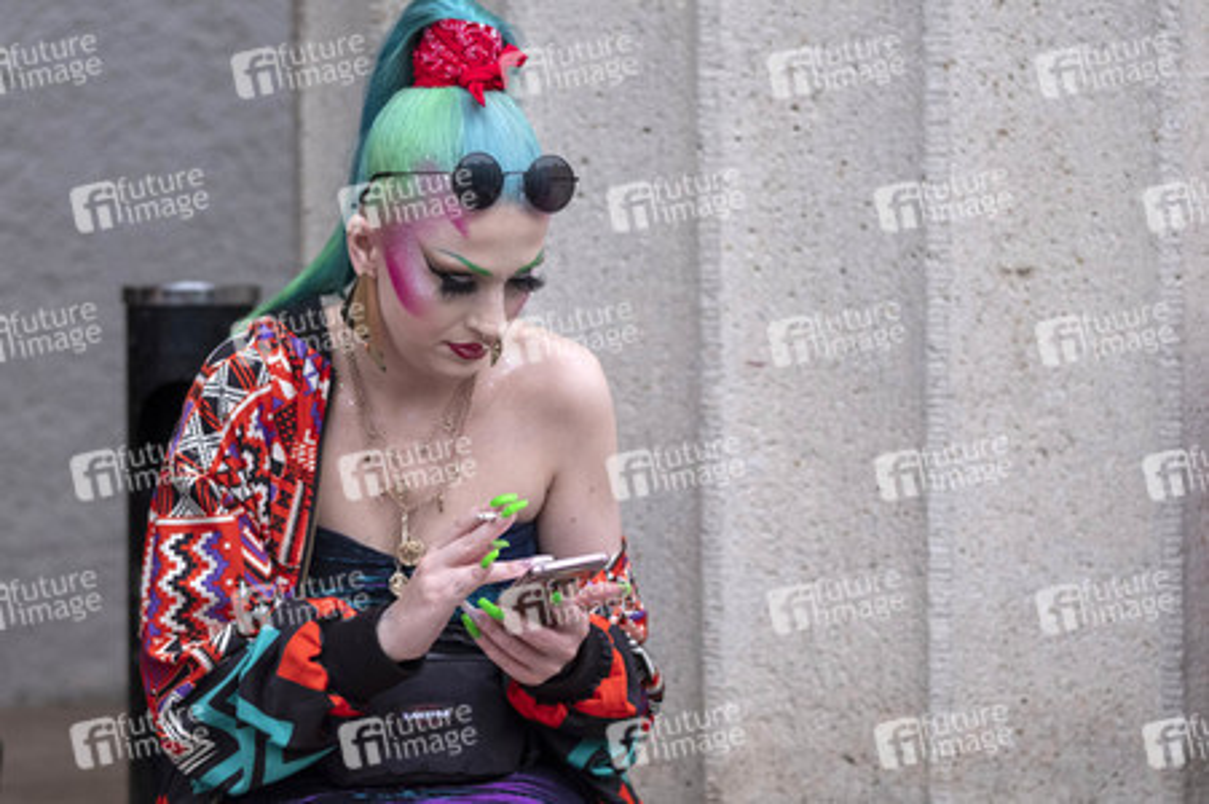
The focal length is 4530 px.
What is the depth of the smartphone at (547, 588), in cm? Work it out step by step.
Edge pixels: (515, 633), (596, 553)
True size across the view ≈ 9.9 cm
Size in pixels = sqrt((596 - 515)^2 + (633 - 553)^2) = 114 px
Distance from the camera = focal length * true size / size in pixels = 4530 * 9.9 / 114 = 393.4 cm
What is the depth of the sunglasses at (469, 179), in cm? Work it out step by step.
Edge pixels: (369, 180), (577, 184)
True size across the view ≈ 18.6 cm
Size in pixels = sqrt((577 - 369)^2 + (184 - 180)^2) = 208 px
Distance from the camera = focal length * true size / size in pixels = 4530 * 18.6 / 208 = 405.1 cm
